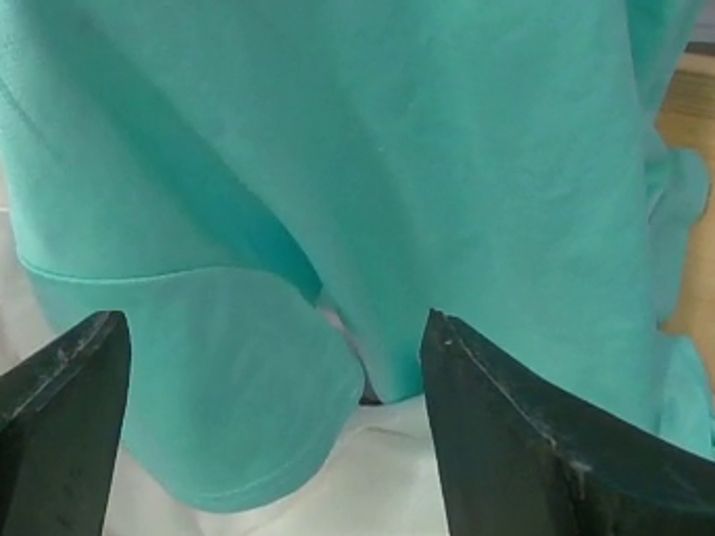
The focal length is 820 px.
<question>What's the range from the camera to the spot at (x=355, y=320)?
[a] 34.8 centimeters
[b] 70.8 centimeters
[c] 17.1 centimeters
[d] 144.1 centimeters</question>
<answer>a</answer>
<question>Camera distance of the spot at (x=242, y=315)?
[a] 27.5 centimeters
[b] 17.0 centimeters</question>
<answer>a</answer>
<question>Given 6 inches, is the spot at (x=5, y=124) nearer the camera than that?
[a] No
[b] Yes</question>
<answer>a</answer>
